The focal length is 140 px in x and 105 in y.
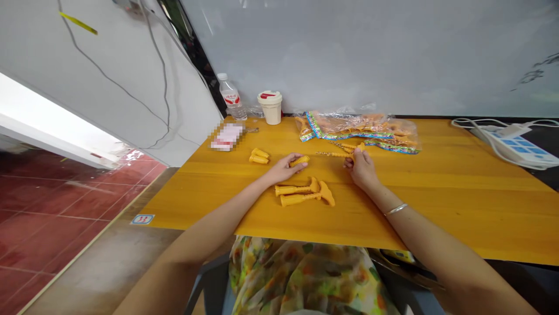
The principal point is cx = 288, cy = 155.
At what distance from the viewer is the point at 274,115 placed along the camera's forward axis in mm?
542

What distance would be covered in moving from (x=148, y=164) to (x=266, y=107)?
1.942 m

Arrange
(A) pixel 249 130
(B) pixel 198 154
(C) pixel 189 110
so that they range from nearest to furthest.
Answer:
1. (B) pixel 198 154
2. (A) pixel 249 130
3. (C) pixel 189 110

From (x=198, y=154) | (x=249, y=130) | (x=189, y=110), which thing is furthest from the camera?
(x=189, y=110)

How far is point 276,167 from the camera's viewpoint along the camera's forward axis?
32.8cm

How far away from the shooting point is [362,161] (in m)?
0.324

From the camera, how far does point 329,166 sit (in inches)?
16.73

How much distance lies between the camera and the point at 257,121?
2.002ft

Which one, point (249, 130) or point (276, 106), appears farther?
point (249, 130)

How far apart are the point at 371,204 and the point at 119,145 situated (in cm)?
245.1

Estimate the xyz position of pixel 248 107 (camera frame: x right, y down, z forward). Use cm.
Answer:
(-17.7, -28.7, 61.5)

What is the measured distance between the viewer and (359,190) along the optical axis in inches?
14.05

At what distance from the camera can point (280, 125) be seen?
59.6cm

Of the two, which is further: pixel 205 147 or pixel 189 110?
pixel 189 110

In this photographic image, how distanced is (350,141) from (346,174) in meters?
0.169

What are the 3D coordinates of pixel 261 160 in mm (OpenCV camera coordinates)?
(-79, 15, 418)

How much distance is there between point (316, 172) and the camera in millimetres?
405

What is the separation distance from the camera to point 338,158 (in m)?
0.448

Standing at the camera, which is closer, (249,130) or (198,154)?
(198,154)

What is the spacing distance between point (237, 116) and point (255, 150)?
0.279m

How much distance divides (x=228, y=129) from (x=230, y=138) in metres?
0.049

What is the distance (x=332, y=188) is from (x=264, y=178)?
186 millimetres

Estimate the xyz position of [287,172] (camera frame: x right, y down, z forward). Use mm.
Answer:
(0, 49, 330)
